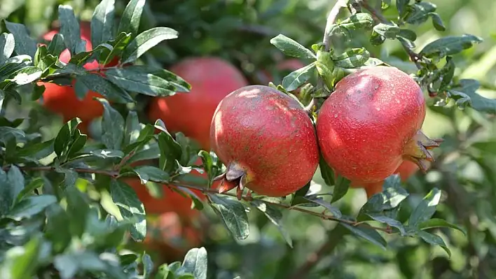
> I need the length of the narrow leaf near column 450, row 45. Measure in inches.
about 2.0 inches
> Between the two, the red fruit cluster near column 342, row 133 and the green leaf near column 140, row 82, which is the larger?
the red fruit cluster
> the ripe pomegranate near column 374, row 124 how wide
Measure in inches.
about 3.2 inches
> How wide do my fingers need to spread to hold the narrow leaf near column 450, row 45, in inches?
about 0.6 inches
